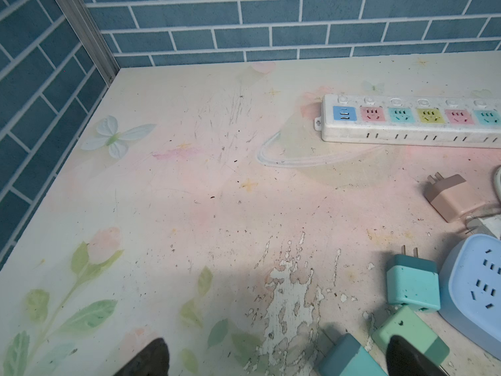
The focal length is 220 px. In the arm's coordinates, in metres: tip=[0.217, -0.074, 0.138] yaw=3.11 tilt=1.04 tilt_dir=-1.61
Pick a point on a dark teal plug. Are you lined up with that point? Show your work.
Dark teal plug: pixel (351, 370)
Where the gripper would land if lowered vertically: (275, 354)
Gap right in the image ≈ 0.060 m
Gap up in the image ≈ -0.012 m
Image right, in the arm's axes = (cos(yaw), sin(yaw)) = (cos(3.11), sin(3.11)) = (-1.000, 0.032)
Image up, in the arm's axes = (-sin(yaw), cos(yaw)) = (-0.032, -1.000)
Move = gap right * image right + gap up * image up = 0.060 * (-1.000, 0.032) + (-0.012) * (-0.032, -1.000) = (-0.060, 0.014) m
New position = tip + move = (0.217, -0.074) + (-0.060, 0.014) = (0.157, -0.060) m
Length of the move = sqrt((-0.060)^2 + 0.014^2) = 0.062 m
Lined up (within 0.02 m)? 0.062 >= 0.02, so no
